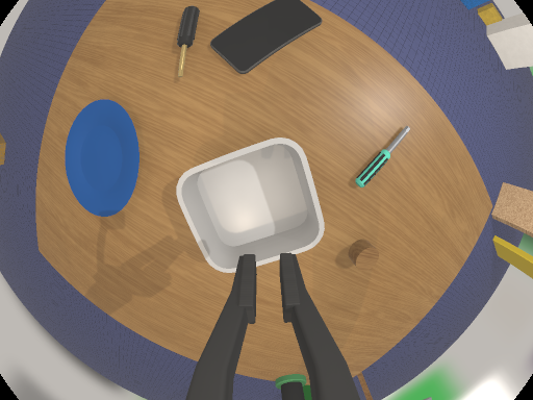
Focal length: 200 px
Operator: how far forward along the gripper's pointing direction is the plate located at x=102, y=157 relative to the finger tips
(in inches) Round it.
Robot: Around 6 in to go.
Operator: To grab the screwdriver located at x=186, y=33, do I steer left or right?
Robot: Left.
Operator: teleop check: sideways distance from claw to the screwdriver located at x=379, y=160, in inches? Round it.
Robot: Best guess: 6 in right.
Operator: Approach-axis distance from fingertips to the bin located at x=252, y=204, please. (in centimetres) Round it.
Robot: About 14 cm, forward only.
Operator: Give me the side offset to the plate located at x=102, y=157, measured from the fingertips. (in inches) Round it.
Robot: Best guess: 10 in left.
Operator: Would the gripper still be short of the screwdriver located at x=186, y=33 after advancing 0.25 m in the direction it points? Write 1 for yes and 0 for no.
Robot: 0
